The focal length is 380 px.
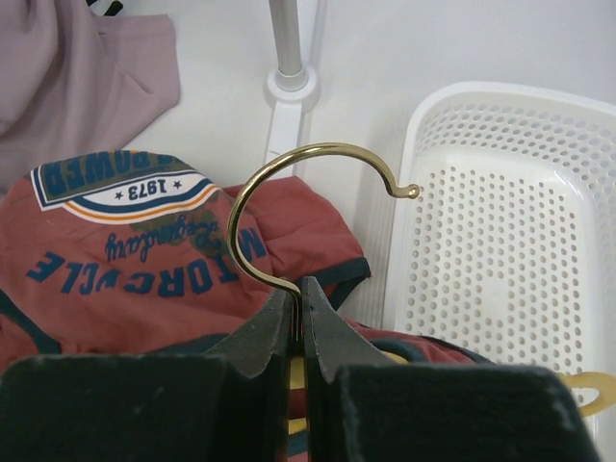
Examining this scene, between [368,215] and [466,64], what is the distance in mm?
241

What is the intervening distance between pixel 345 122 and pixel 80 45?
0.929ft

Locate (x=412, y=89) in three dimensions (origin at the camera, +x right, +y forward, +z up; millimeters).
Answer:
(124, 444, 171)

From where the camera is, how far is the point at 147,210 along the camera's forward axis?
325mm

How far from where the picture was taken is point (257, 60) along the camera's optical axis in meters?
0.449

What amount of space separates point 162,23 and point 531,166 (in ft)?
1.516

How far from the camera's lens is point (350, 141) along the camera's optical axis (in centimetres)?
41.8

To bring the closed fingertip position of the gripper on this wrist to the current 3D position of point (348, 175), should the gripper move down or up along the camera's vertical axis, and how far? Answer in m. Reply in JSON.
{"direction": "up", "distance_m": 0.083}

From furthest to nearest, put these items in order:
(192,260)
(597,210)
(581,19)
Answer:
1. (581,19)
2. (597,210)
3. (192,260)

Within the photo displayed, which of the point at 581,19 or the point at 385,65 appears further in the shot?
the point at 581,19

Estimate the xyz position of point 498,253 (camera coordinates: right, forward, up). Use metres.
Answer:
(0.192, 0.379, -0.020)

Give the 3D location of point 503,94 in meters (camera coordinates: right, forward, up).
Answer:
(0.185, 0.352, 0.131)

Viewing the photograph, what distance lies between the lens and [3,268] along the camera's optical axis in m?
0.312

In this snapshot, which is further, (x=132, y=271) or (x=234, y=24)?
(x=234, y=24)

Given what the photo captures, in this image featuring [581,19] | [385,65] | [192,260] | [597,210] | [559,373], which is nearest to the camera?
[192,260]

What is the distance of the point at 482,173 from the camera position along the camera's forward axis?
1.335 feet

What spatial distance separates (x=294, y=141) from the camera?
1.299 ft

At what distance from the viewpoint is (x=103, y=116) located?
402 mm

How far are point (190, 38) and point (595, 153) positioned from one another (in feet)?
1.544

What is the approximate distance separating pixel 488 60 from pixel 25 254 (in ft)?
1.773

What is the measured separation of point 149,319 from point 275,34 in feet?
0.904

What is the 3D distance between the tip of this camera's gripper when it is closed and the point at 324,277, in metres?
0.175

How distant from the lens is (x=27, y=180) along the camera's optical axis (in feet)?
1.048

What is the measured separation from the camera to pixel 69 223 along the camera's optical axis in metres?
0.326

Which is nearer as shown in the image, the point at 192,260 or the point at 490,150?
the point at 192,260

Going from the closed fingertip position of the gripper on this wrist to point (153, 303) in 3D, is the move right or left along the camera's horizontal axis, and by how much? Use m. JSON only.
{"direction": "left", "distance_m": 0.122}

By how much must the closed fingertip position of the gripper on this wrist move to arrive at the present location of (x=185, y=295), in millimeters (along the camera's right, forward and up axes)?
(-95, 153, -29)
